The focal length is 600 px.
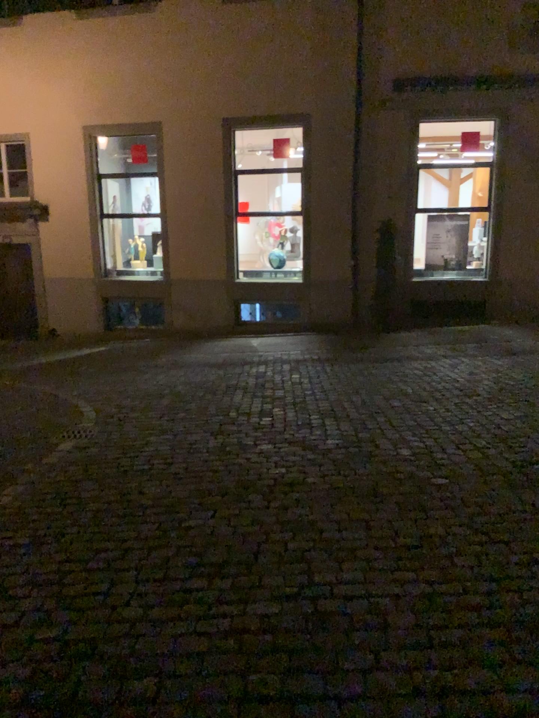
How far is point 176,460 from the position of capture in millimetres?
4898

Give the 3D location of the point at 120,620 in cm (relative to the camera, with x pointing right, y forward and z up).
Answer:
(-66, 267, -120)

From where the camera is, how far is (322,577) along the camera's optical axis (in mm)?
2936

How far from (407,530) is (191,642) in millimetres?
1453

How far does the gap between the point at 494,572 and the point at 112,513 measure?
2.32 meters

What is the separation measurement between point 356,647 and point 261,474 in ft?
7.01

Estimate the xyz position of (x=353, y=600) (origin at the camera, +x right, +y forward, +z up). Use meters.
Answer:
(0.39, 2.73, -1.13)

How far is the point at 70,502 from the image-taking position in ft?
13.5

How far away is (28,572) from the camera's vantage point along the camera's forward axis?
3156mm

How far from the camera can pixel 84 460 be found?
4.98m

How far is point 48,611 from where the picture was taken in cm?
278

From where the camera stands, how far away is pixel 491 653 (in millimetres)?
2309

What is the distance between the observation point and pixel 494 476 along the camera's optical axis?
4109 mm

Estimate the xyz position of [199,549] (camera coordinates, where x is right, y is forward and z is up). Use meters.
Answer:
(-0.38, 3.32, -1.10)

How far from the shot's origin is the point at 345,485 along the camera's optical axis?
163 inches

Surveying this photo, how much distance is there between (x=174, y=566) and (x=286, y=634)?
864mm
